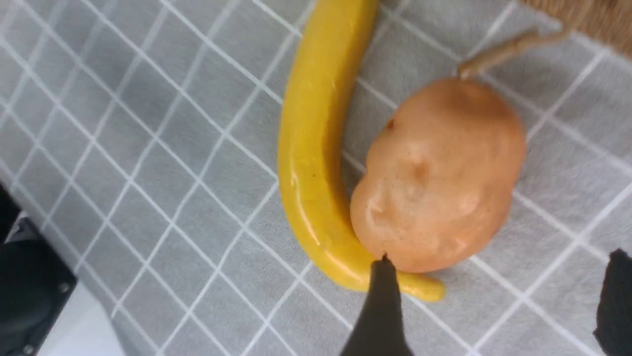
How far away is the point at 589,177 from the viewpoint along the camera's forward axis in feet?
0.72

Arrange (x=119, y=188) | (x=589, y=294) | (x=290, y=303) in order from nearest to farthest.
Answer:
(x=589, y=294)
(x=290, y=303)
(x=119, y=188)

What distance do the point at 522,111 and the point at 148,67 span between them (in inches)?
10.21

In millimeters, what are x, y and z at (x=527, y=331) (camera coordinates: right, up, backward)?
(104, -75, -232)

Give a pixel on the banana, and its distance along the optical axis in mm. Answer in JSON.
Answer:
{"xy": [316, 148], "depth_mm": 241}

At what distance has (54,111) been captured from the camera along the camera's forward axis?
0.37 metres

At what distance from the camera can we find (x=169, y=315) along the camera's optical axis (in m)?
0.32

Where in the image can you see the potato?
[439, 173]

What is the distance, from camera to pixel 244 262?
0.30m

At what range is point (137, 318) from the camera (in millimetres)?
336

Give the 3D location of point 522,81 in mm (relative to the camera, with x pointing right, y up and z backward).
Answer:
(101, 54, -231)

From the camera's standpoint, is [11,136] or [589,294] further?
[11,136]

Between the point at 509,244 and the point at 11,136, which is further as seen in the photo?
the point at 11,136

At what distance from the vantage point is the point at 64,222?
1.209 ft

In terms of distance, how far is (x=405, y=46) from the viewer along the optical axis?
25.3 cm

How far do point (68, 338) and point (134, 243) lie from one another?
0.11 metres

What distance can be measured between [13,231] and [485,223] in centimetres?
39.7

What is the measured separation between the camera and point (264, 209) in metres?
0.29

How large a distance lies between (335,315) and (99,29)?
0.939 feet
